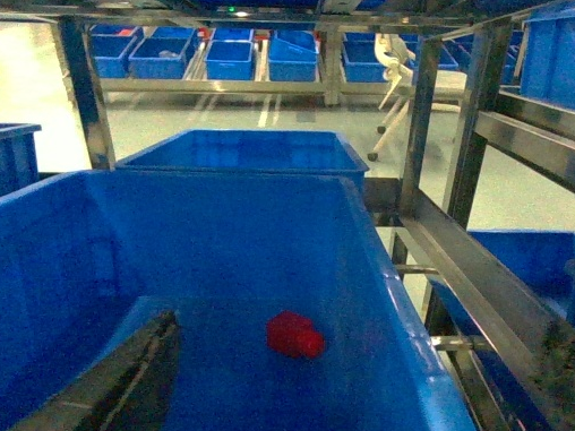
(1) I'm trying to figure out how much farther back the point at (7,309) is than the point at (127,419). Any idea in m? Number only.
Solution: 0.330
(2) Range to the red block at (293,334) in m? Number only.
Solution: 0.459
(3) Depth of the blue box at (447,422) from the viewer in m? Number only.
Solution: 0.157
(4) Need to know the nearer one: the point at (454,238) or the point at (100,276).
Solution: point at (100,276)
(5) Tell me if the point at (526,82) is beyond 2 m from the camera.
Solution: No
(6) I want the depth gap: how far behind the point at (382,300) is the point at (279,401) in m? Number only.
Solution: 0.144
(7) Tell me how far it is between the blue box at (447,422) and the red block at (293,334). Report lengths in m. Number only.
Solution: 0.310
